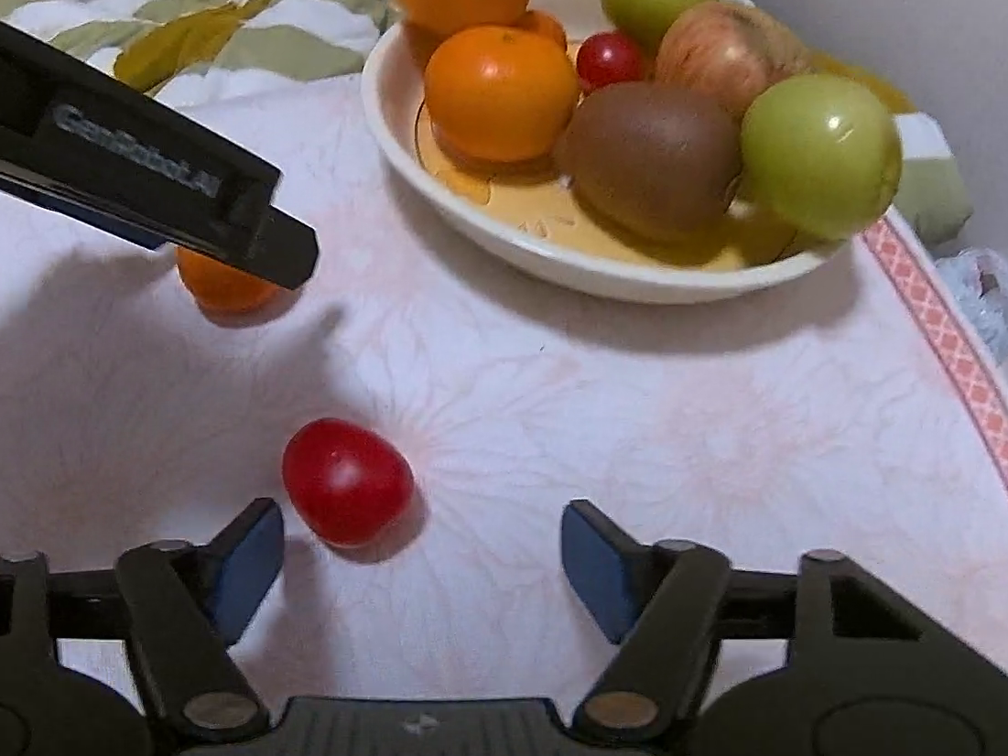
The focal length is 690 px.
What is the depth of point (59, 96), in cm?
8.9
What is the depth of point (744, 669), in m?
0.14
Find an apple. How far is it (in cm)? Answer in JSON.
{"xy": [818, 140], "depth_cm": 17.0}
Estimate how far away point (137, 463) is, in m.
0.19
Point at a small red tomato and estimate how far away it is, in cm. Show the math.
Location: (350, 483)
Opposite edges: (302, 427), (386, 528)
Size in the image = √((386 − 302)² + (528 − 427)²) = 131 px
Physical size ≈ 3.3 cm
Depth = focal length × physical size ÷ size in the image = 690 × 3.3 ÷ 131 = 17.4 cm
